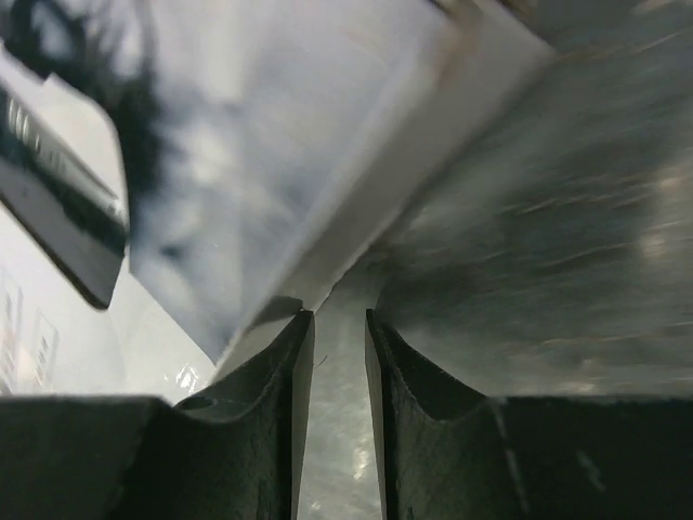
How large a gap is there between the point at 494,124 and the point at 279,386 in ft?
0.278

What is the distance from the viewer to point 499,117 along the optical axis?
110 mm

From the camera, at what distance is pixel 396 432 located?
0.291 ft

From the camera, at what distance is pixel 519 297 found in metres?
0.123

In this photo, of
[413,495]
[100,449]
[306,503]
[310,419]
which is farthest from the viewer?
[306,503]

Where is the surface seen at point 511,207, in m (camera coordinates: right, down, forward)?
(0.046, -0.015, 0.116)

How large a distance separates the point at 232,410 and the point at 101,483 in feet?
0.128

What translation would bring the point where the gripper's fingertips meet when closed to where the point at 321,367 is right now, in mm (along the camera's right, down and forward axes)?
(-8, 23, 26)

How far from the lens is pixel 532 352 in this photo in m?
0.127

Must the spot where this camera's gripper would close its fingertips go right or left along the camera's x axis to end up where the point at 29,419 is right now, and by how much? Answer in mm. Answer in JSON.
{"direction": "left", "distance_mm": 23}

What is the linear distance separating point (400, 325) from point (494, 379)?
35 millimetres

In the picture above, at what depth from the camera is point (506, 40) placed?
0.099 m

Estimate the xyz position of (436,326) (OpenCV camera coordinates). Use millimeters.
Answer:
(31, 22, 141)

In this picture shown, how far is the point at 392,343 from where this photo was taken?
0.110 meters

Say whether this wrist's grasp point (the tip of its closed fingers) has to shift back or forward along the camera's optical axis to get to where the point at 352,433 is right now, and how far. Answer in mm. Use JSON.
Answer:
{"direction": "forward", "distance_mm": 30}

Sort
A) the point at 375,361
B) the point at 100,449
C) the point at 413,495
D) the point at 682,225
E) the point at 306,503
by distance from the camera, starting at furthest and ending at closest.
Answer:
the point at 306,503 → the point at 375,361 → the point at 682,225 → the point at 413,495 → the point at 100,449

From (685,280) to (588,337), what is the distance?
2.7 cm

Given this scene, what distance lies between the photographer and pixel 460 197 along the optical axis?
0.401 feet

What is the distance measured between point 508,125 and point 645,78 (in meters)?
0.030

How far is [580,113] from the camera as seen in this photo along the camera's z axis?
0.330 feet

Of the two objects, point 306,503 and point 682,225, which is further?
point 306,503

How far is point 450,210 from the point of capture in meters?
0.125

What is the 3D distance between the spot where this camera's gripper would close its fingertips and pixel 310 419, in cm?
6.6

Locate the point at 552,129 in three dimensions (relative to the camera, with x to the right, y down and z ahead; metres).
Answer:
(0.052, -0.033, 0.105)

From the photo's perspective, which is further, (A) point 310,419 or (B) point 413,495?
(A) point 310,419

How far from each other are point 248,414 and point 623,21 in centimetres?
11.0

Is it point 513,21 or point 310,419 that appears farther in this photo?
point 310,419
